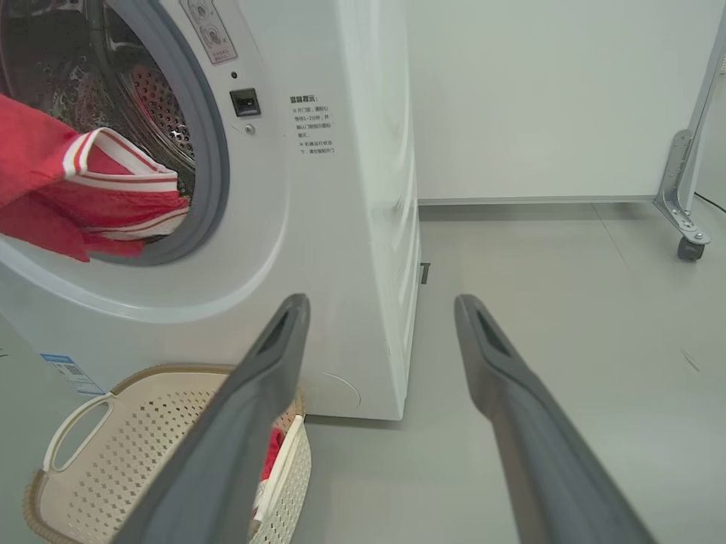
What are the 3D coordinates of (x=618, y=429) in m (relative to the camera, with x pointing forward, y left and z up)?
(0.479, -0.337, -0.208)

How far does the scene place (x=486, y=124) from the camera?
2.646 ft

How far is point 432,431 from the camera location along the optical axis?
515mm

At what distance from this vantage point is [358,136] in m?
0.282

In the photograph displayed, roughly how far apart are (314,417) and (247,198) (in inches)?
13.98

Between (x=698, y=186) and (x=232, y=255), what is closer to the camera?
(x=232, y=255)

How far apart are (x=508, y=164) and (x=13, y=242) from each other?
0.891m

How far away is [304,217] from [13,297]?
452mm

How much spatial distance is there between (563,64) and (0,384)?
4.179 ft

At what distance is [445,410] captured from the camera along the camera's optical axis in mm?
539

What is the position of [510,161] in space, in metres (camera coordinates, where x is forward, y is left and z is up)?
(0.846, -0.338, 0.253)

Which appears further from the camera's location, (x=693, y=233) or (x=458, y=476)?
(x=693, y=233)

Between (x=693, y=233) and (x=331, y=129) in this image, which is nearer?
(x=331, y=129)

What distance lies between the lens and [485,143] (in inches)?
32.76

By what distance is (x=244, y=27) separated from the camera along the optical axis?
0.249 meters

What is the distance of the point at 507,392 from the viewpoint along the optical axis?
7.2cm

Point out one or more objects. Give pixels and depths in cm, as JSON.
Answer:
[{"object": "white partition panel", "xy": [564, 97], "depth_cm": 74.5}, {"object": "caster", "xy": [689, 245], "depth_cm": 72.0}]

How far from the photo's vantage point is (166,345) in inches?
19.02
